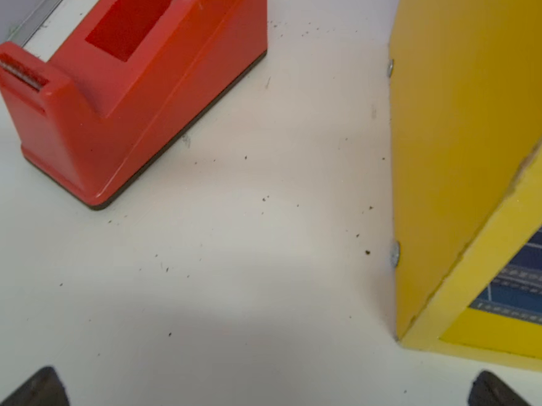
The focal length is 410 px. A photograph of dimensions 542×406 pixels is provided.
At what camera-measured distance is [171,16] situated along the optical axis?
0.187 metres

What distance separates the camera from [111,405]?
0.543 ft

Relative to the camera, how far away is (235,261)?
196mm

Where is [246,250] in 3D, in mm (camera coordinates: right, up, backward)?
(-11, -20, -199)

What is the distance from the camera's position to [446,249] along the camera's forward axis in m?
0.134

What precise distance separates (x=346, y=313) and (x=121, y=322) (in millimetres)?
95

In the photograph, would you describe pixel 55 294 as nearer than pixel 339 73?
Yes

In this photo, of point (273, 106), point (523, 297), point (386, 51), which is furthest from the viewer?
point (386, 51)

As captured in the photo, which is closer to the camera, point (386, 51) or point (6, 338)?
point (6, 338)

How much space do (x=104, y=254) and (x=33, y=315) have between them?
3.5cm

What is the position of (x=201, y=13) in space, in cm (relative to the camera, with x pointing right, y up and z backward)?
(-3.4, 8.7, -19.3)

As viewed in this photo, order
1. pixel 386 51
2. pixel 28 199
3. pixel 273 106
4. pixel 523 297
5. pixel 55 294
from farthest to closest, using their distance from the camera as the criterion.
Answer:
pixel 386 51 → pixel 273 106 → pixel 28 199 → pixel 55 294 → pixel 523 297

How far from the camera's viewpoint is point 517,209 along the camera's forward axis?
10.2 cm

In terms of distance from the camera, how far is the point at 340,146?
23.3 centimetres

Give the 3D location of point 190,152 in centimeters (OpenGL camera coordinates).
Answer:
(-4.5, 2.7, -23.0)

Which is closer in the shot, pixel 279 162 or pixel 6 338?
pixel 6 338

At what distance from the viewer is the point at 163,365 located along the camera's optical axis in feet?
0.567

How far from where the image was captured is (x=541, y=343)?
0.558 feet

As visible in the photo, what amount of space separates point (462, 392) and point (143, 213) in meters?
0.156

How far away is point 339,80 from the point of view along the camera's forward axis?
0.262 metres

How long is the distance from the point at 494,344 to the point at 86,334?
164mm

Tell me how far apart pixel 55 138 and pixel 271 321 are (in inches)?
4.60

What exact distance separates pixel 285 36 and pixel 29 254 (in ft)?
0.664
